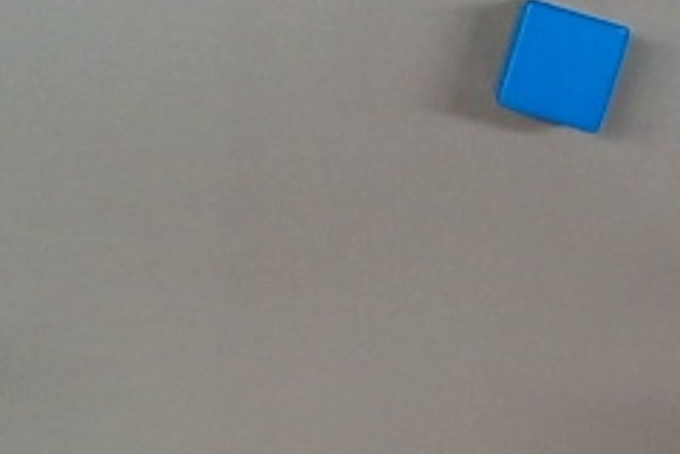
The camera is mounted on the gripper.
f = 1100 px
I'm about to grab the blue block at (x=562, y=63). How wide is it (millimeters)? 50 mm
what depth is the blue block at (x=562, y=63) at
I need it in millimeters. 497 mm
